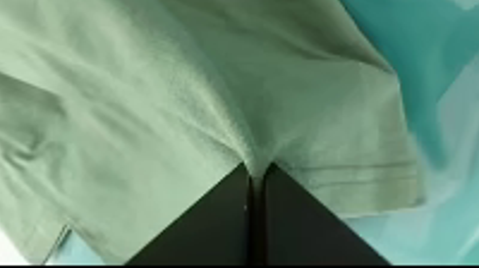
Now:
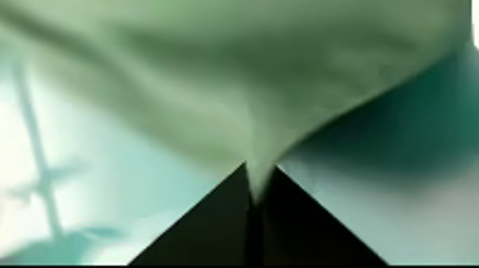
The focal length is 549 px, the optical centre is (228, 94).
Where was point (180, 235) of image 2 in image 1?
on the gripper
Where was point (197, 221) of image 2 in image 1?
on the gripper
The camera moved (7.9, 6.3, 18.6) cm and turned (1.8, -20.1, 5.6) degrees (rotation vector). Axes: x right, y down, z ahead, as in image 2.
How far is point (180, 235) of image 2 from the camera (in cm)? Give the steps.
Same point in image 1: it moves with the camera, so can't triangulate
Depth ≈ 11.6 cm
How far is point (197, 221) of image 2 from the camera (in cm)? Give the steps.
Same point in image 1: it moves with the camera, so can't triangulate
Depth ≈ 12.4 cm
